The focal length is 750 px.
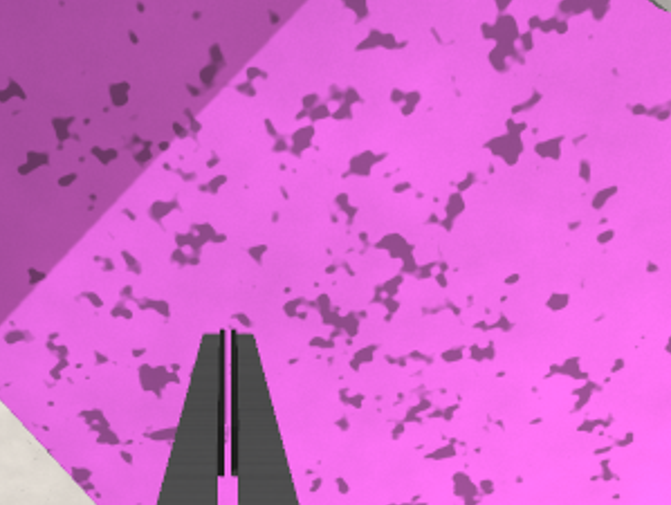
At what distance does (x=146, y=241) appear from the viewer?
0.228 metres

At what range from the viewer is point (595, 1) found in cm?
21.2

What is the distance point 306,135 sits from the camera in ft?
0.719

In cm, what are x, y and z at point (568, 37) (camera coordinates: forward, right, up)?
(21.5, 6.0, 5.6)

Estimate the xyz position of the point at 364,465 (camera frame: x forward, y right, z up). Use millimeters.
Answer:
(277, 11, -79)

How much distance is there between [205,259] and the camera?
0.233 metres

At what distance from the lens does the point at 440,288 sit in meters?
0.246

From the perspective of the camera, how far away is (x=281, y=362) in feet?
0.830

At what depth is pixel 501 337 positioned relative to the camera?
0.842ft

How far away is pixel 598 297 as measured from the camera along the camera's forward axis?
0.253 m

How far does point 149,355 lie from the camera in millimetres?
247
